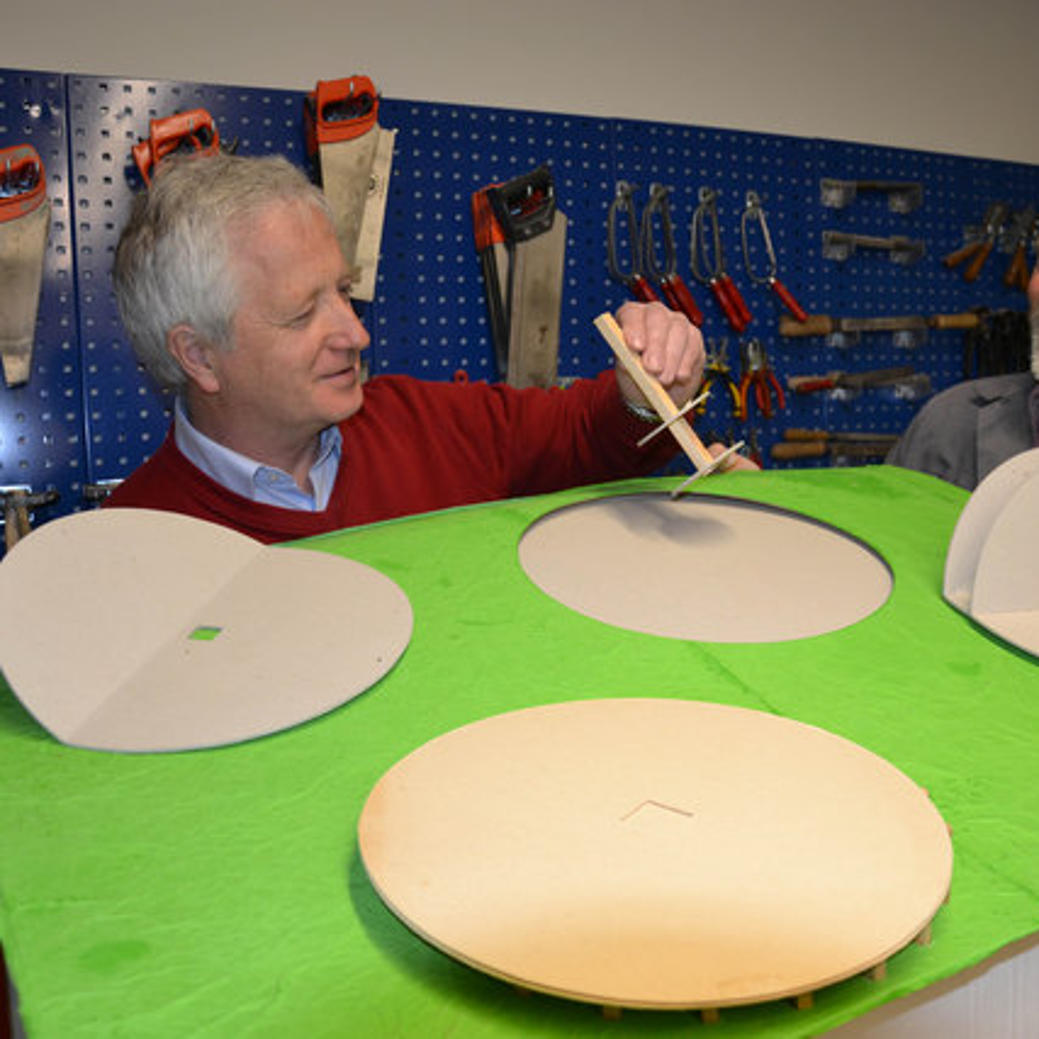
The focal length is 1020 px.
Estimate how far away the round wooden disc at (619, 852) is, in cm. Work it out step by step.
Edges: (356, 852), (953, 852)
True size ≈ 38.1 cm
Size in the image = 953 − 356 = 597 px
Depth = focal length × true size / size in the image = 1020 × 38.1 / 597 = 65.1 cm
